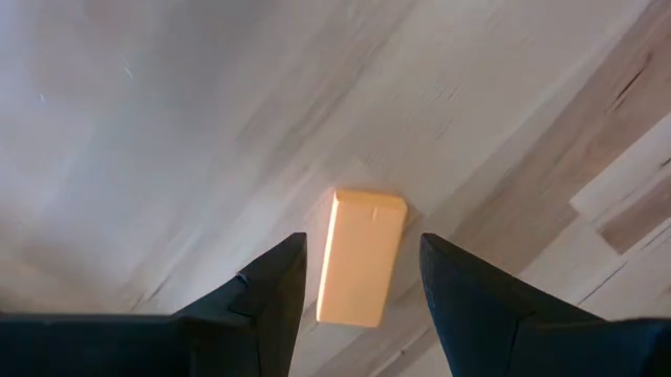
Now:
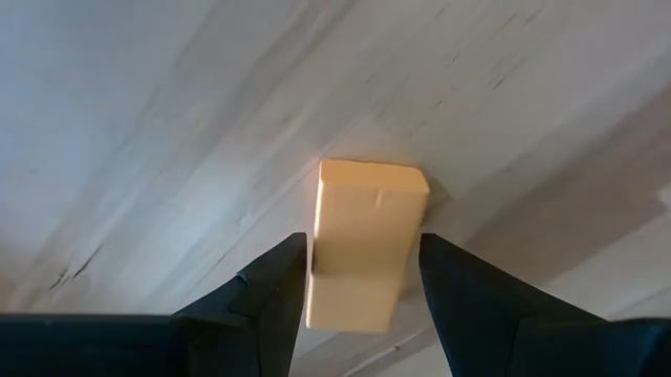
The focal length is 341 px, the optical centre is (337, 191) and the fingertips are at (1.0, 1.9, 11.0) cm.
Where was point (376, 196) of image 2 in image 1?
[373, 211]
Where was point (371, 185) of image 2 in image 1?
[369, 203]
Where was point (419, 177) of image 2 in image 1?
[400, 200]
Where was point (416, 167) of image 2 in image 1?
[397, 195]
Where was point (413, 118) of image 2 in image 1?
[389, 161]
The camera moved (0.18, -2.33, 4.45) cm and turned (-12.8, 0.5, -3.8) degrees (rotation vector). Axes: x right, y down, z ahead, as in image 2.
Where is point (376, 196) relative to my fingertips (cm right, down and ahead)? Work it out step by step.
In image 1: (373, 211)
Lens distortion: small
Without the rotation = (373, 211) rotated by (12.8, -0.5, 3.8) degrees = (372, 137)
Parallax in y = 137 - 196 = -59 px
Pixels from centre = 137 - 191 = -54 px
Depth = (focal length * move down - pixels from centre * move ahead) / parallax = (341 * (-2.33) - (-54) * 4.45) / (-59) = (-794.53 - (-240.3)) / (-59) = -554.23 / (-59) = 9.4 cm
Right of the camera = (x - centre x) * depth / focal length = (376 - 337) * 9.4 / 341 = 1.1 cm
Down from the camera = (y - centre y) * depth / focal length = (196 - 191) * 9.4 / 341 = 0.1 cm
Offset = (right, down, depth) - fingertips = (1.1, 0.1, 9.4) - (1.0, 1.9, 11.0) = (0.1, -1.8, -1.6) cm
Between the fingers? no
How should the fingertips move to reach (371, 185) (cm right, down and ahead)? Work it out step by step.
In image 1: (369, 203)
Lens distortion: small
Without the rotation = (369, 203) rotated by (12.8, -0.5, 3.8) degrees = (368, 128)
Parallax in y = 128 - 185 = -57 px
Pixels from centre = 128 - 191 = -63 px
Depth = (focal length * move down - pixels from centre * move ahead) / parallax = (341 * (-2.33) - (-63) * 4.45) / (-57) = (-794.53 - (-280.35)) / (-57) = -514.18 / (-57) = 9.0 cm
Right of the camera = (x - centre x) * depth / focal length = (371 - 337) * 9.0 / 341 = 0.9 cm
Down from the camera = (y - centre y) * depth / focal length = (185 - 191) * 9.0 / 341 = -0.2 cm
Offset = (right, down, depth) - fingertips = (0.9, -0.2, 9.0) - (1.0, 1.9, 11.0) = (-0.1, -2.1, -2.0) cm
Between the fingers? no
